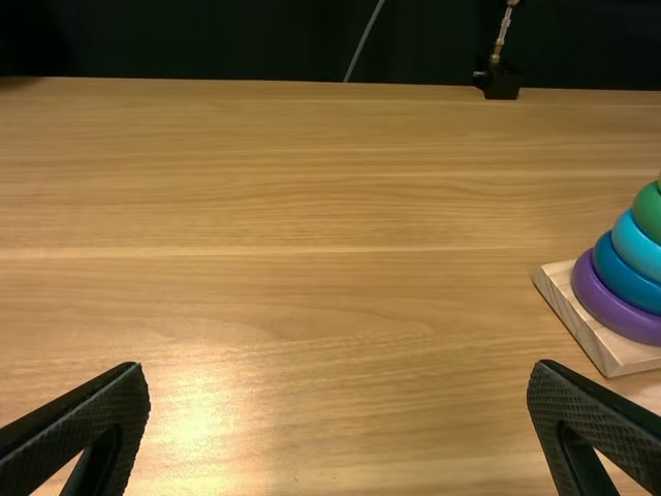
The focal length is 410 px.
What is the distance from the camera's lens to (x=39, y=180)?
0.37 meters

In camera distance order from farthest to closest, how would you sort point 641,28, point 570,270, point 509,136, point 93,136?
point 641,28 > point 509,136 > point 93,136 > point 570,270

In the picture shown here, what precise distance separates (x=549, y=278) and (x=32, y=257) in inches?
14.59

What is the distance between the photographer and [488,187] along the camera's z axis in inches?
15.42

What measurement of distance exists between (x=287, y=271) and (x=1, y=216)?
0.796 feet

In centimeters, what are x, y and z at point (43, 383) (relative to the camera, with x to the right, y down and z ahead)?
(-16.1, 7.6, 22.2)

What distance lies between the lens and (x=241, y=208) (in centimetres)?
34.9

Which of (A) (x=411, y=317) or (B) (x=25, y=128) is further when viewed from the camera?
(B) (x=25, y=128)

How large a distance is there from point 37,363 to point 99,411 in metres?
0.21

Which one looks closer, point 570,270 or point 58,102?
point 570,270

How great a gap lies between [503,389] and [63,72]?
2.121ft

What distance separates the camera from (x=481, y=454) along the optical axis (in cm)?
20.5

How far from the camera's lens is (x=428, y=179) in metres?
0.40

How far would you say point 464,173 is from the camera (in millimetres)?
410

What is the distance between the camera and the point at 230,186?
373mm

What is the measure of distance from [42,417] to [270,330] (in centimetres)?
19.4

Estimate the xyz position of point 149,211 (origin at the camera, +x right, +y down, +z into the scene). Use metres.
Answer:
(-0.156, -0.029, 0.339)

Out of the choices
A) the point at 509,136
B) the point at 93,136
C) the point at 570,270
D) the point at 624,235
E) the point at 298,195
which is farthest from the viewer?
the point at 509,136

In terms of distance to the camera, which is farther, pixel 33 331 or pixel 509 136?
pixel 509 136

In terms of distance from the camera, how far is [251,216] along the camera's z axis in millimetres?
341

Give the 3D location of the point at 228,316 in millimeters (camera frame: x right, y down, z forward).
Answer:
(-68, 46, 262)

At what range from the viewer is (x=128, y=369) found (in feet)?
0.25

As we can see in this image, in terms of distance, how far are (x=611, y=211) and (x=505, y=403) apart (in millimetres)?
250
